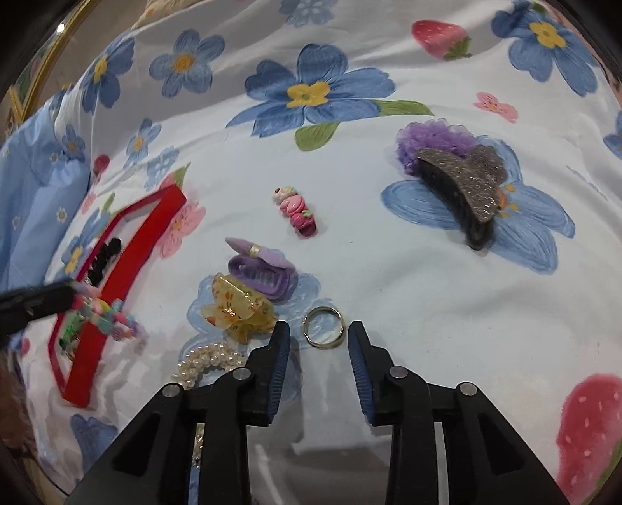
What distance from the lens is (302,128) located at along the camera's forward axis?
0.261 meters

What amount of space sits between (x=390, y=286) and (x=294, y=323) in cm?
5.9

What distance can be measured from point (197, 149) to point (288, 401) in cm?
39.7

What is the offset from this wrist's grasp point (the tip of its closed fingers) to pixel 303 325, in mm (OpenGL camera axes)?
(-8, 3, -2)

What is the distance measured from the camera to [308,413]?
10.2 cm

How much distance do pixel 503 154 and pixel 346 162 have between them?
6.69 inches

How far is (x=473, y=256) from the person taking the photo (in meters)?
0.125

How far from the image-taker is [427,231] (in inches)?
5.65

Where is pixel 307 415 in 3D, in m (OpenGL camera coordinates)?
(-0.004, -0.073, -0.101)

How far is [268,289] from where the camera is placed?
14.3cm

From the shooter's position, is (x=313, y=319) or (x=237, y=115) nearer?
(x=313, y=319)

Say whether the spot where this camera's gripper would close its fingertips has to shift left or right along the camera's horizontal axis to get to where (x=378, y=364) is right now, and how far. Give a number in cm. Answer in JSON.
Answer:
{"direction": "right", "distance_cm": 2.2}

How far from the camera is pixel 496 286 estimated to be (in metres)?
0.110

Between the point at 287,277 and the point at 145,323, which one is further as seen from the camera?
the point at 145,323

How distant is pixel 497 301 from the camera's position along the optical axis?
106mm

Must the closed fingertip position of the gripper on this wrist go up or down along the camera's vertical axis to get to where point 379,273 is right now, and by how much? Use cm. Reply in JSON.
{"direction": "up", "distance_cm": 3.2}

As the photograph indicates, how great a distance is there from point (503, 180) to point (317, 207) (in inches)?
5.57

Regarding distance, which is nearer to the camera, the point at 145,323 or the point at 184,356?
the point at 184,356

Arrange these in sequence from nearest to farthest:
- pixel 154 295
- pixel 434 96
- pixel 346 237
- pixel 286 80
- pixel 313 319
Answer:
pixel 313 319 < pixel 346 237 < pixel 154 295 < pixel 434 96 < pixel 286 80

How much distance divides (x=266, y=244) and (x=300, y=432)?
129 mm

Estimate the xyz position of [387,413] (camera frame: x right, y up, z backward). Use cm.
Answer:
(2.3, -4.7, -6.3)

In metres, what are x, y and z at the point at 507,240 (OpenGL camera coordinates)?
(0.127, 0.017, -0.122)

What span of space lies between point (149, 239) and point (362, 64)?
1.445 feet

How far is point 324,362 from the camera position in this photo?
0.118 meters

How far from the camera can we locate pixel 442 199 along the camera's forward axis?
0.158 meters

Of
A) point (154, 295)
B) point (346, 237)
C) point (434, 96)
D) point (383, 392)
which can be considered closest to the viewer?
point (383, 392)

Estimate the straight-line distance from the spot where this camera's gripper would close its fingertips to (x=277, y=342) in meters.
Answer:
0.034
